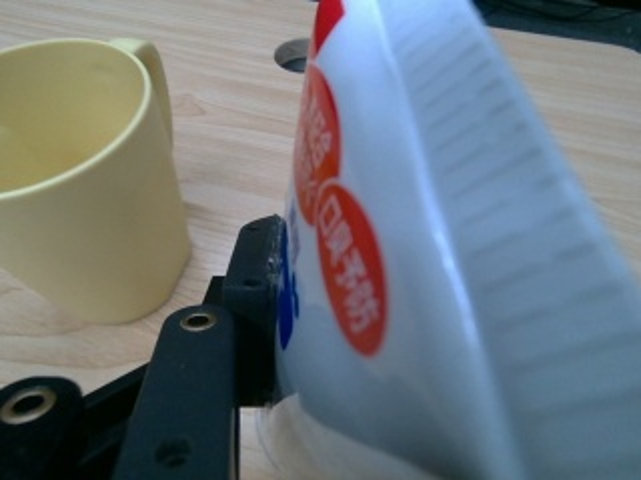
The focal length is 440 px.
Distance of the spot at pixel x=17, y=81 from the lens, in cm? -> 16.9cm
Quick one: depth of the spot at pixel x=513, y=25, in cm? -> 162.9cm
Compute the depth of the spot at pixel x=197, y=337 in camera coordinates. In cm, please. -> 7.5cm
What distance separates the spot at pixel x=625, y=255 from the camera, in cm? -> 23.4cm
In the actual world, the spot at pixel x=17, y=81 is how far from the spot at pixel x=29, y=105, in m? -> 0.011m
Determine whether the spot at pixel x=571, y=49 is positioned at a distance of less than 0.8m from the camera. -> yes
